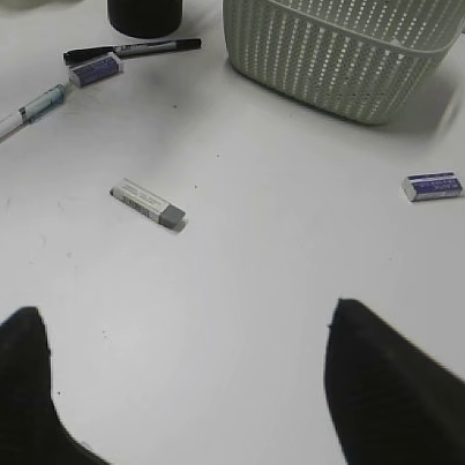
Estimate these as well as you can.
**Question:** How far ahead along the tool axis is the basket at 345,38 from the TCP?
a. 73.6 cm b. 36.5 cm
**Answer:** b. 36.5 cm

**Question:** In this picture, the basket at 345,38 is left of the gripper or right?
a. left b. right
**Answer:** b. right

